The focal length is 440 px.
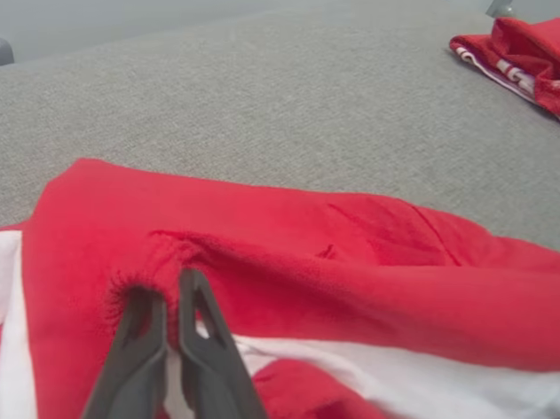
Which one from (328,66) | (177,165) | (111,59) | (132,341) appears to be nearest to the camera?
(132,341)

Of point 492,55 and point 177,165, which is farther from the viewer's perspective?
point 492,55

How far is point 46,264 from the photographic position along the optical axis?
11.7 cm

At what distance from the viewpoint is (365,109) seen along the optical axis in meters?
0.32

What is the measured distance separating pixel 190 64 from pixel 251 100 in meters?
0.06

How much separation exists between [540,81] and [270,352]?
1.159 ft

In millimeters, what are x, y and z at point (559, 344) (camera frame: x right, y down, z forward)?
(98, 49, 173)

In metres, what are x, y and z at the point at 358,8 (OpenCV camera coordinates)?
(0.077, -0.207, 0.495)

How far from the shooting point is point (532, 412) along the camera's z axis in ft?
0.58

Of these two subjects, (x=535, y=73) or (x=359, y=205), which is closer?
(x=359, y=205)

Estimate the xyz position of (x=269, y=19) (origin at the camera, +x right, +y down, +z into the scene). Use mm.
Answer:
(-12, -174, 422)

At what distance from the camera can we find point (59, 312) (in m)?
0.11

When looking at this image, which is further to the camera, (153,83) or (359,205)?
(153,83)

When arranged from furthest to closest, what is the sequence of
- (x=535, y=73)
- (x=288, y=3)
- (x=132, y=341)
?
(x=288, y=3), (x=535, y=73), (x=132, y=341)

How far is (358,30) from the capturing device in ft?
1.45

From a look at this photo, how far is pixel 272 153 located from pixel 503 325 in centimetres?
14.6

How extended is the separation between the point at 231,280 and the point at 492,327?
0.297ft

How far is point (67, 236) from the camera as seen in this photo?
12.3 centimetres

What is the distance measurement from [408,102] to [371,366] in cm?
24.3

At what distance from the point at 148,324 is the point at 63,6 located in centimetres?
59.9

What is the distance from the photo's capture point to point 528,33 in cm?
39.3

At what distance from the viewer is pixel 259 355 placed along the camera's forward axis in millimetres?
132

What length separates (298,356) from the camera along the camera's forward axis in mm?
136
